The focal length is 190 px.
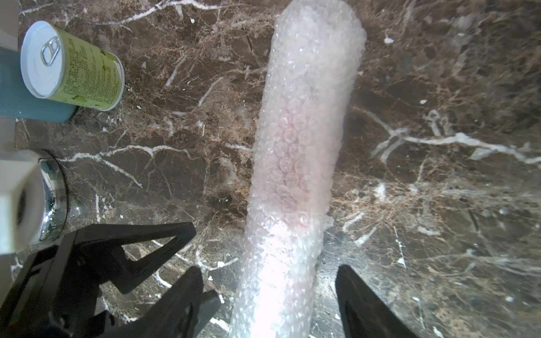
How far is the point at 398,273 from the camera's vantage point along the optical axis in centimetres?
16.6

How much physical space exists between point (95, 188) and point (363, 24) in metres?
0.383

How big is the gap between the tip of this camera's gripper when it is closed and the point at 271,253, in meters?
0.044

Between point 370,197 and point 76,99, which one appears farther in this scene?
point 76,99

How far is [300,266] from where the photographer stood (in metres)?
0.137

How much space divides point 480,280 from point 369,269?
0.079 metres

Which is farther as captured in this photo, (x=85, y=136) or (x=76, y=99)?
(x=85, y=136)

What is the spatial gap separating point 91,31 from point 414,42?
39.6 centimetres

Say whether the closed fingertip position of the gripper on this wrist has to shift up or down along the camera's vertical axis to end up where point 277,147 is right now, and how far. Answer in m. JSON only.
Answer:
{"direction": "up", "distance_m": 0.064}

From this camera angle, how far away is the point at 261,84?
0.196 m

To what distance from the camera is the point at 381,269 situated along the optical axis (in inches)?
6.67

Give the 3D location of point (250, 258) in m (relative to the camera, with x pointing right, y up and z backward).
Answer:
(-0.015, -0.065, -0.146)

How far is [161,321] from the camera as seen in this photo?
0.062 meters

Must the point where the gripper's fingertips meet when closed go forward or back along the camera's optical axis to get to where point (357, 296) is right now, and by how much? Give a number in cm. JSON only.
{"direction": "back", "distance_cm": 2.2}

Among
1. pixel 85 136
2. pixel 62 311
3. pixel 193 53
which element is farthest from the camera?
pixel 85 136

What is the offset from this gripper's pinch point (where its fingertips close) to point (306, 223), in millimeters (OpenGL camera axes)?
(25, 14, -40)

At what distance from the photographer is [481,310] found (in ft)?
0.491

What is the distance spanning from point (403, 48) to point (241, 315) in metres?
0.241

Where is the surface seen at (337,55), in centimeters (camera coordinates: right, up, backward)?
(4.5, 7.1, -12.8)

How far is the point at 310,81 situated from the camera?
0.126m

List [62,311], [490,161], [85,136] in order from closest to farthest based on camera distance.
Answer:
[62,311], [490,161], [85,136]

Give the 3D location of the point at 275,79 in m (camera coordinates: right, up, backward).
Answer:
(0.004, 0.059, -0.136)

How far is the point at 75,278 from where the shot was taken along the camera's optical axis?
0.128 metres

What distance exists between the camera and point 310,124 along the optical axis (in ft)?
0.418

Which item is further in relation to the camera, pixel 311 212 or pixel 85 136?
pixel 85 136

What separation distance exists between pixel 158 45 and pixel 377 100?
25.6cm

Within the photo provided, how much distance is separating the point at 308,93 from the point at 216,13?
16.2 centimetres
